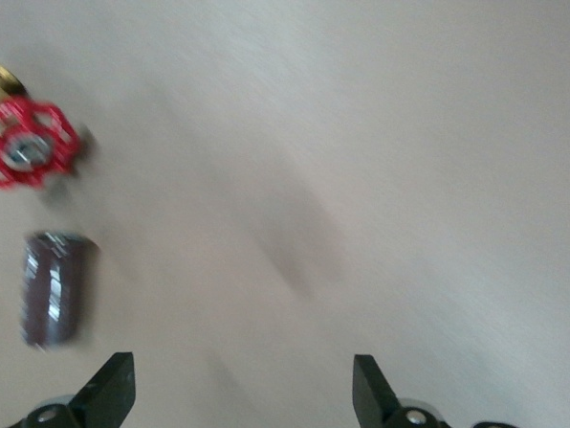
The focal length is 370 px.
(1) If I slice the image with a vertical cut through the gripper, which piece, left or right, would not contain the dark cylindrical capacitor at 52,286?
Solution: right
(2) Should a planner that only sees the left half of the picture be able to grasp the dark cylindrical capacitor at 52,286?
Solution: yes
